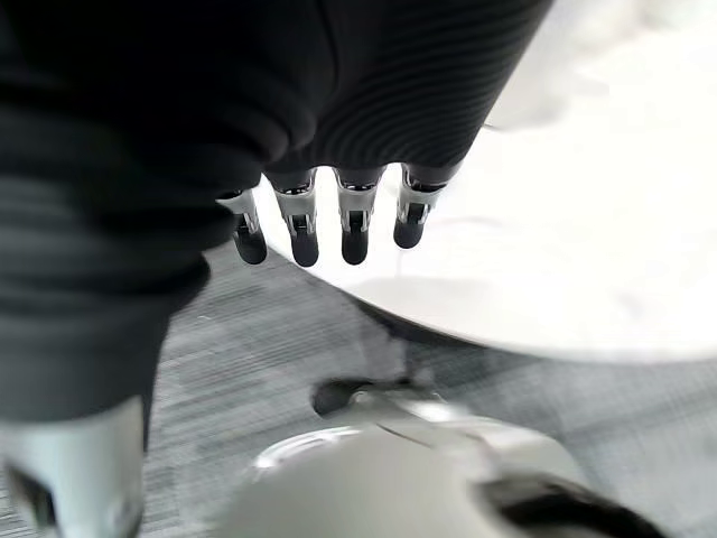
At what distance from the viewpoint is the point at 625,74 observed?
19.1 centimetres

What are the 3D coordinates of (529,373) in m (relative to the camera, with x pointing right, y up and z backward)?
(0.316, -0.148, -0.597)

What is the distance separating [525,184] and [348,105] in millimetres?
166

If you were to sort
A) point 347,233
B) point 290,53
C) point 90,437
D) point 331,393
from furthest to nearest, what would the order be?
point 331,393 > point 347,233 > point 90,437 > point 290,53

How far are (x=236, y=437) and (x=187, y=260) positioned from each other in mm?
658

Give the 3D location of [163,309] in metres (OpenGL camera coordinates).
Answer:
(-0.036, -0.005, -0.071)

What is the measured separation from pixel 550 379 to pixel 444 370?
174mm

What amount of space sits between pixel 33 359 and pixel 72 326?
0.054ft

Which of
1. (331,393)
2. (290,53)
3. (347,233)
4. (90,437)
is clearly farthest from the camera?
(331,393)

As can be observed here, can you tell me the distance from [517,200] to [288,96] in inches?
7.04

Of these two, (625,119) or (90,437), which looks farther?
(625,119)

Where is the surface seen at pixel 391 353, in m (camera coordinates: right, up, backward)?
(0.088, -0.118, -0.617)

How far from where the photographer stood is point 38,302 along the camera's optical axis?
0.211 feet

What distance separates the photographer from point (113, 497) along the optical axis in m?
0.098

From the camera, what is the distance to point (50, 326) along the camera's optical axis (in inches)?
2.59

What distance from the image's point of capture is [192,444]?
2.141 feet

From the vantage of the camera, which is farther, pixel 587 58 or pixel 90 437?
pixel 587 58

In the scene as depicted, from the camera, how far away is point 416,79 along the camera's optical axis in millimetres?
69

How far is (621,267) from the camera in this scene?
199 mm

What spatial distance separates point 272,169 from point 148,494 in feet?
2.548

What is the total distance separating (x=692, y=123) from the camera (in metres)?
0.184

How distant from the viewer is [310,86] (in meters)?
0.062
